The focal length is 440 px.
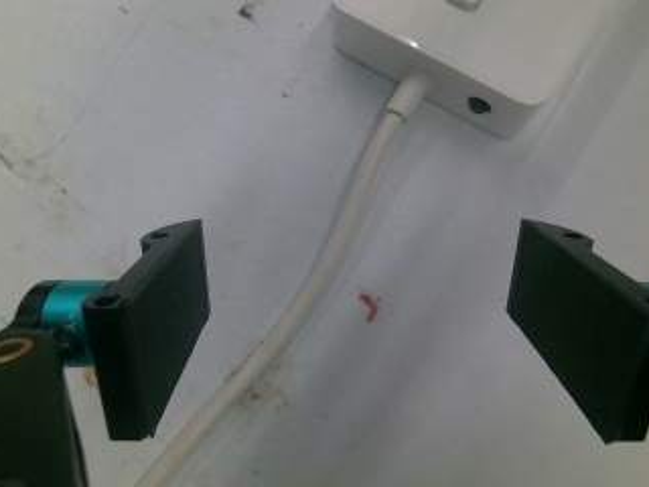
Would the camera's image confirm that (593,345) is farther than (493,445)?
No

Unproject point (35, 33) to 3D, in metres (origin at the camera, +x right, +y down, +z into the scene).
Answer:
(-0.135, -0.098, 0.203)

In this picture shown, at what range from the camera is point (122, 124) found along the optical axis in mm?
191

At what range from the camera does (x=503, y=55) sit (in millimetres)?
146

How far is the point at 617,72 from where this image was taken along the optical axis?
0.559 feet

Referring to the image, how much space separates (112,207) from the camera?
0.19 metres

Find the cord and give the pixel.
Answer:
(327, 274)

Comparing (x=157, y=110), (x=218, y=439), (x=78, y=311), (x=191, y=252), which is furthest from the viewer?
(x=157, y=110)

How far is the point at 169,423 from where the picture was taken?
17.2 centimetres

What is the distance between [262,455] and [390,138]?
129 millimetres

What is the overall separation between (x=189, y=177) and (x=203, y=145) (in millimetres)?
15

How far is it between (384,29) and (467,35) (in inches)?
1.11

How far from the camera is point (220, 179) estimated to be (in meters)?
0.18

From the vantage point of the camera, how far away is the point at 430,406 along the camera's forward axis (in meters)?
0.16

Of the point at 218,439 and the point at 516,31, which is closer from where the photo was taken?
the point at 516,31

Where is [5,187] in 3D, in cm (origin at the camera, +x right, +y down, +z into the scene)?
(-14.3, -2.5, 19.4)

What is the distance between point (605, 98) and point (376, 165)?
92mm

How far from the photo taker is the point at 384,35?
0.502ft
